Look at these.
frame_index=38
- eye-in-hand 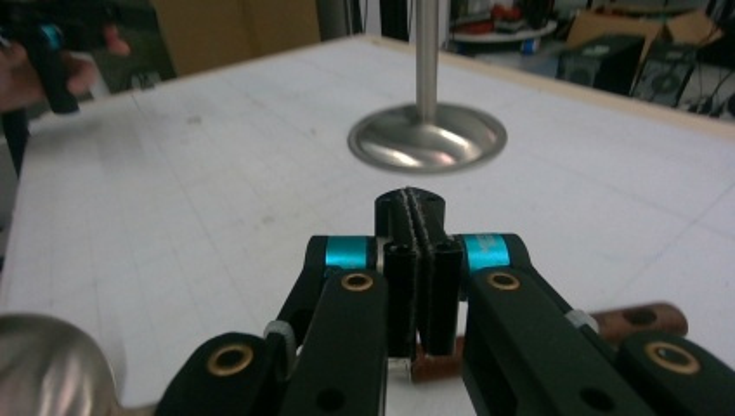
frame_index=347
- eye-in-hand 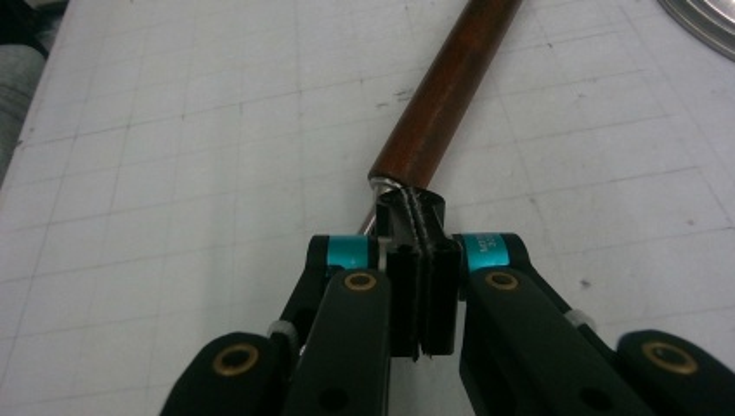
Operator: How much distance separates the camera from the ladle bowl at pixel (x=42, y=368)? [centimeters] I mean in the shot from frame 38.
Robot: Relative to the camera, the ladle bowl at pixel (x=42, y=368) sits at a depth of 17.9 centimeters.
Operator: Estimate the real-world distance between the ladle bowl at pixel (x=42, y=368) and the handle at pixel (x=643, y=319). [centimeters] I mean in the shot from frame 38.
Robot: The actual distance between the ladle bowl at pixel (x=42, y=368) and the handle at pixel (x=643, y=319) is close to 28.1 centimeters.
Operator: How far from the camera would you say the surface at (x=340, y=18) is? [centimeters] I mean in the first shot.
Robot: The image puts the surface at (x=340, y=18) at a depth of 222.4 centimeters.
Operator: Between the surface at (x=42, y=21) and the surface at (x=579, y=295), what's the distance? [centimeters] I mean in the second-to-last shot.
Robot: A string stretched from the surface at (x=42, y=21) to the surface at (x=579, y=295) would measure 45.7 centimeters.
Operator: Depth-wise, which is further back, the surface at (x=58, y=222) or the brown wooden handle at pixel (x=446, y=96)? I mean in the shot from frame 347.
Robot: Comparing how far the surface at (x=58, y=222) and the brown wooden handle at pixel (x=446, y=96) are from the camera, the farther is the surface at (x=58, y=222).
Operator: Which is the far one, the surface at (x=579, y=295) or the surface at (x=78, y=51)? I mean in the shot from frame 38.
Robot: Of the surface at (x=579, y=295) and the surface at (x=78, y=51), the one farther from the camera is the surface at (x=78, y=51).
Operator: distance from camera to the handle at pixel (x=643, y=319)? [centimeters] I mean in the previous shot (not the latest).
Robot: The camera's distance to the handle at pixel (x=643, y=319) comes out to 16.7 centimeters.
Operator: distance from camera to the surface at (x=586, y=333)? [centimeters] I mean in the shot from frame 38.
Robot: The surface at (x=586, y=333) has a depth from the camera of 6.1 centimeters.
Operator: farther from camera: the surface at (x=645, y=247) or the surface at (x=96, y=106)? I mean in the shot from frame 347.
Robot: Comparing the surface at (x=96, y=106) and the surface at (x=645, y=247), the more distant object is the surface at (x=96, y=106).
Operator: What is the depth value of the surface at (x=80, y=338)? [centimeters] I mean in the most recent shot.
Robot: The z-distance from the camera to the surface at (x=80, y=338) is 11.5 centimeters.
